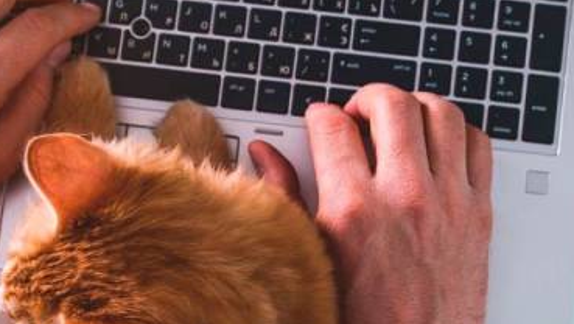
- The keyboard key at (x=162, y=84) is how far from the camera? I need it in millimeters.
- ~657 millimeters
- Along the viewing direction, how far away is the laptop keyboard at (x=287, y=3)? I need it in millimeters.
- ~656 millimeters
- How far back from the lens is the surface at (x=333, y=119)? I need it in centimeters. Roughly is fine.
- ~64 centimeters
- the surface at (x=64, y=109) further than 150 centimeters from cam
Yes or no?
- no
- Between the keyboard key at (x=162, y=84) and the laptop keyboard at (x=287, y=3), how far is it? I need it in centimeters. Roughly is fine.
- ~8 centimeters
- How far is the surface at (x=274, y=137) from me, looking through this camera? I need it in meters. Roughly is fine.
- ~0.66 meters
